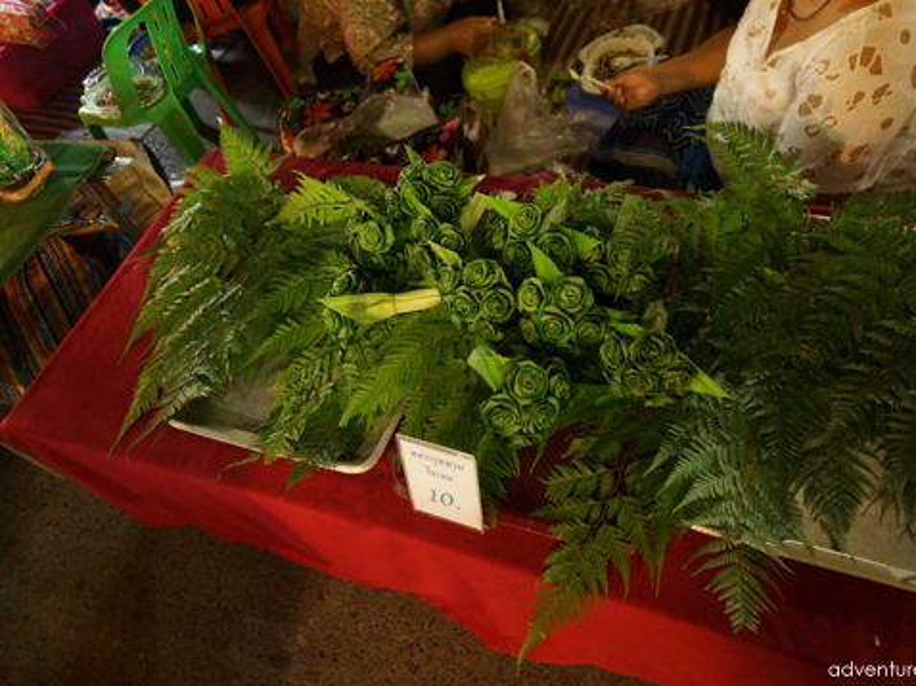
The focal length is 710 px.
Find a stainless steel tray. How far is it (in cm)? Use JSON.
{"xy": [255, 409], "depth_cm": 83.5}
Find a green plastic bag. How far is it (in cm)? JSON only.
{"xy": [497, 69], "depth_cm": 155.6}
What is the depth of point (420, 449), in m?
0.677
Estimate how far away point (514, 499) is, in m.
0.761
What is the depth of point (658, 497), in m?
0.684
